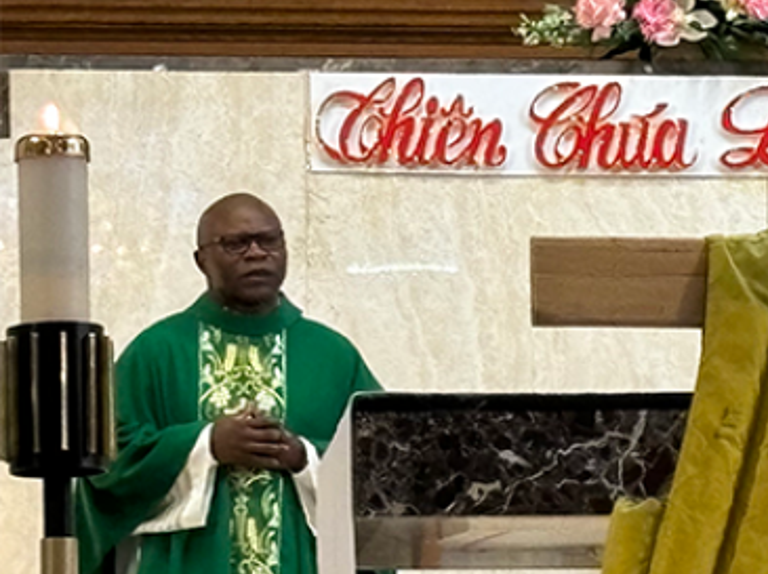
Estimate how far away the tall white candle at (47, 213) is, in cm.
538.7
